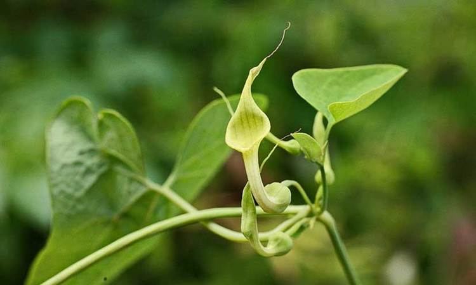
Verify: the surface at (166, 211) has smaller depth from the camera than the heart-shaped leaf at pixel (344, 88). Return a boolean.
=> False
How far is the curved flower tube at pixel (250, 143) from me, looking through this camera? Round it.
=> 23 cm.
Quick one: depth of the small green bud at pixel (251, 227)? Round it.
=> 24 cm.
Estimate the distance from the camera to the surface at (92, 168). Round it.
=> 34 cm.
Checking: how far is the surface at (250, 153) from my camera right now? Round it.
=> 23 cm.
